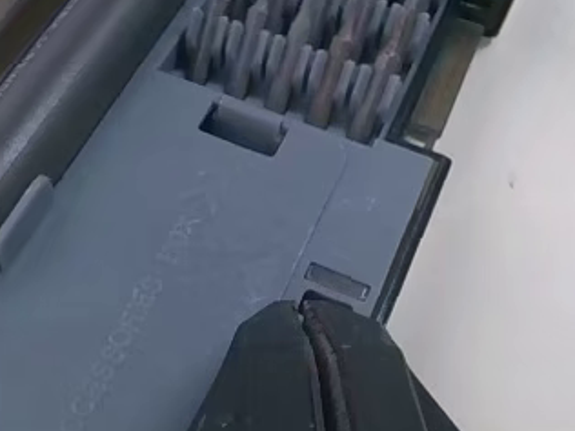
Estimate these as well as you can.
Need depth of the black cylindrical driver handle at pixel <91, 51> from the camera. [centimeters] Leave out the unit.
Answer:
12.2
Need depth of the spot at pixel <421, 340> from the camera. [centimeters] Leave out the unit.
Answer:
12.6
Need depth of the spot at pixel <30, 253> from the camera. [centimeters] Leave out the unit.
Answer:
11.0
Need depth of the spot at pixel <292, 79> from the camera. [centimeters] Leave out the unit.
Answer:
12.7
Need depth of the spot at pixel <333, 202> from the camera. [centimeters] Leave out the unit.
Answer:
11.8
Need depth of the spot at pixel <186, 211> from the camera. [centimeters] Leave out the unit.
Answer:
11.6
